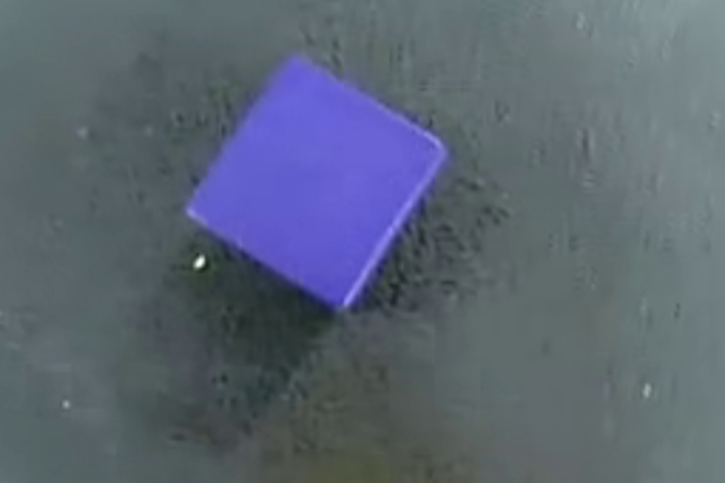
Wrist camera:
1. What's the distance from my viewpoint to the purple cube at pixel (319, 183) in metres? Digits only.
0.089
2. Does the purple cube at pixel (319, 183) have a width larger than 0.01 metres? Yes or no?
Yes.
